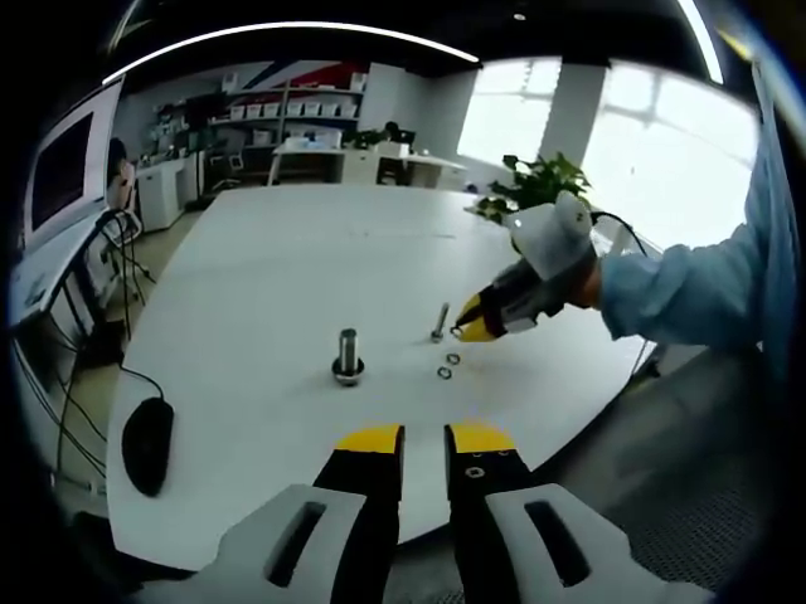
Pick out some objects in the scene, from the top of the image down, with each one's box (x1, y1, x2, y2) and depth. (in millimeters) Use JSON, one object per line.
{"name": "white storage bin", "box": [286, 102, 302, 117], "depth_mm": 3435}
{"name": "white storage bin", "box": [305, 102, 321, 117], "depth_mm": 3572}
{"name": "white storage bin", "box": [321, 103, 339, 117], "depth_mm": 3720}
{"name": "white storage bin", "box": [246, 104, 262, 120], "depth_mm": 3112}
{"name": "green potted plant", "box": [343, 130, 387, 150], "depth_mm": 2871}
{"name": "white desk", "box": [268, 146, 466, 191], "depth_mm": 2580}
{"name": "green potted plant", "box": [470, 154, 589, 224], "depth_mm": 859}
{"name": "white desk", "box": [107, 185, 642, 569], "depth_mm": 342}
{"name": "large metal bolt", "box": [331, 328, 364, 386], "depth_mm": 275}

